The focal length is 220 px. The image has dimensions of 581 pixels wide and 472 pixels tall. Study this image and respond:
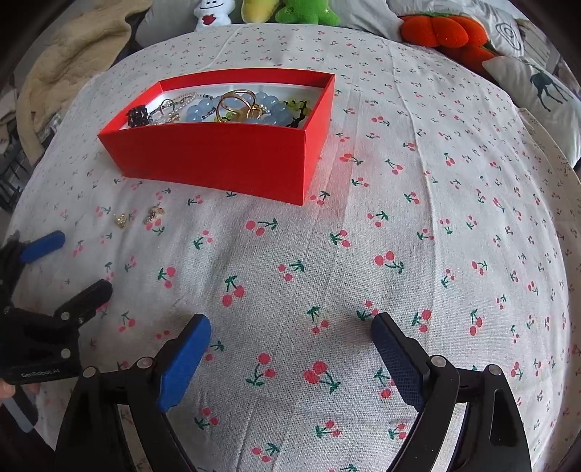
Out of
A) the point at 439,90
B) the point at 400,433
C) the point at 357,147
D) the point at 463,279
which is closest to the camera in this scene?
the point at 400,433

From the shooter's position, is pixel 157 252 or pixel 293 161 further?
pixel 157 252

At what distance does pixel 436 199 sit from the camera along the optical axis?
14.1cm

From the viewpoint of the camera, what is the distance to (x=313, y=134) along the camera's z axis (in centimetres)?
10.9

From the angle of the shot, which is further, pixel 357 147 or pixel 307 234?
pixel 357 147

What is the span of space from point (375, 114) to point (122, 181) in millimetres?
257

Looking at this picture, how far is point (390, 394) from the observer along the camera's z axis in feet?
0.30

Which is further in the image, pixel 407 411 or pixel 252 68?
pixel 252 68

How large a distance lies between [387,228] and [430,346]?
7.8cm

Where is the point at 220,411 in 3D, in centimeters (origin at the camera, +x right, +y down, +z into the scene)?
(-3.5, 7.6, 8.6)

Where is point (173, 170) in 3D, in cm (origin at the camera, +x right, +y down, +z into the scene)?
(-8.6, -6.2, 13.9)

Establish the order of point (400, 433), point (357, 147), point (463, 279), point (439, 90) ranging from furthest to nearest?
point (439, 90)
point (357, 147)
point (463, 279)
point (400, 433)

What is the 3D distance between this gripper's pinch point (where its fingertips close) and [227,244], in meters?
0.06

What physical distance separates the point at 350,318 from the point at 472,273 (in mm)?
98

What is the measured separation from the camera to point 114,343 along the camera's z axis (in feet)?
0.32

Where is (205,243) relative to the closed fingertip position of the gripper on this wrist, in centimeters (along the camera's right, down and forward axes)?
(-5.4, -4.4, 0.2)

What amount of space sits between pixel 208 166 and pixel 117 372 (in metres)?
0.12

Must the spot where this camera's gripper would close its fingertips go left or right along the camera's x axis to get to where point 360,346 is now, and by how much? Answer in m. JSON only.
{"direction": "right", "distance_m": 0.034}

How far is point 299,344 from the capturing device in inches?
4.12

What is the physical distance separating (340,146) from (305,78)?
0.209ft

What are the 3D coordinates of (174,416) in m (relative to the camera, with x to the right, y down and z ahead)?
(-0.062, 0.085, 0.083)

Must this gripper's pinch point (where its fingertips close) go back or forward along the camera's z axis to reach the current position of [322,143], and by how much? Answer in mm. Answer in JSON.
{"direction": "forward", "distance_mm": 23}

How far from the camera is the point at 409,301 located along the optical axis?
11.4 centimetres

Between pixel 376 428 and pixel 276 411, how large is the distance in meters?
0.05

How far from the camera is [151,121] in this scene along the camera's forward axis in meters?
0.13

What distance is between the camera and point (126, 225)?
14.0 cm

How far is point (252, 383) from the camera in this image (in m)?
0.09
